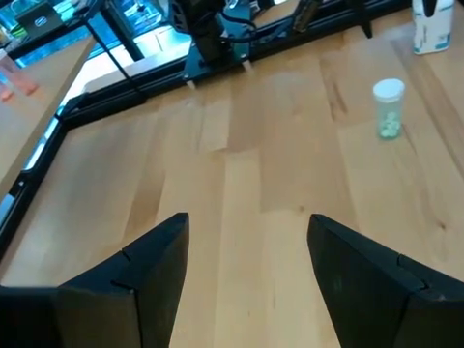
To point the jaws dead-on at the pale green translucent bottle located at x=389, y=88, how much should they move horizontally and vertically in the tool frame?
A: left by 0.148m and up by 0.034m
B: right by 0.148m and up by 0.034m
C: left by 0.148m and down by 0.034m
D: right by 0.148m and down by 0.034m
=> B
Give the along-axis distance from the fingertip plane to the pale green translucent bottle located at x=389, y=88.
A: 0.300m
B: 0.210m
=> B
